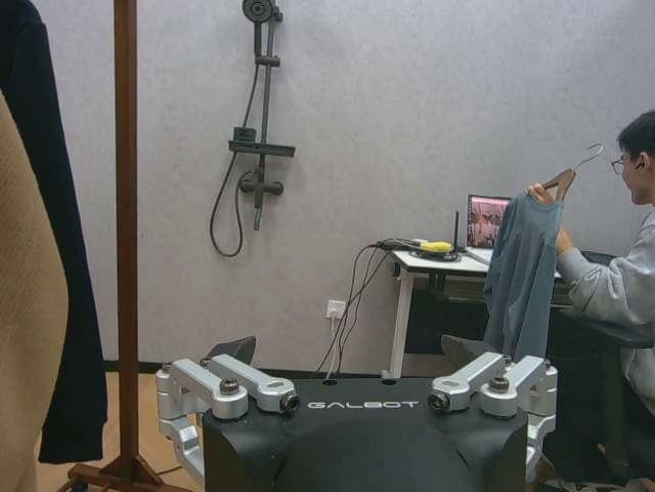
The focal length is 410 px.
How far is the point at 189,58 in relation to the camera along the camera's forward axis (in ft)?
5.64

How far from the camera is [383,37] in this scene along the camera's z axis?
1.75m

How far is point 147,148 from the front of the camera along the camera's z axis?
1775 millimetres

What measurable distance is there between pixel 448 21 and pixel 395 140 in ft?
1.84

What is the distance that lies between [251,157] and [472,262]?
1.04 m

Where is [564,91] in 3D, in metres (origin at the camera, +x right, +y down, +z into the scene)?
(1.083, -0.738, 1.842)

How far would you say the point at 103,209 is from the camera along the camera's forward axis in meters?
1.81

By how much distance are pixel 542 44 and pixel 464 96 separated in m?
0.42

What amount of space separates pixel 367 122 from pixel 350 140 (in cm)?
11.3

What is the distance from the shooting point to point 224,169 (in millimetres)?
1812

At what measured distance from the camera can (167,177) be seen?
180.3 centimetres

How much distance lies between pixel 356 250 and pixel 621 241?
1.33m

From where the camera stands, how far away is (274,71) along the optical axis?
1753 millimetres

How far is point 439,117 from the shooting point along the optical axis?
183.1 cm

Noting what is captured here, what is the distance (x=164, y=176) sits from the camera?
5.911ft

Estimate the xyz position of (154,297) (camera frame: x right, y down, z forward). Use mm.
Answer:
(-827, 216, 1899)

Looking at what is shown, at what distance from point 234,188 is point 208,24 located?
0.70 meters

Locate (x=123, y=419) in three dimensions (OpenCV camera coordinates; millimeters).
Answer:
(-589, 479, 1145)
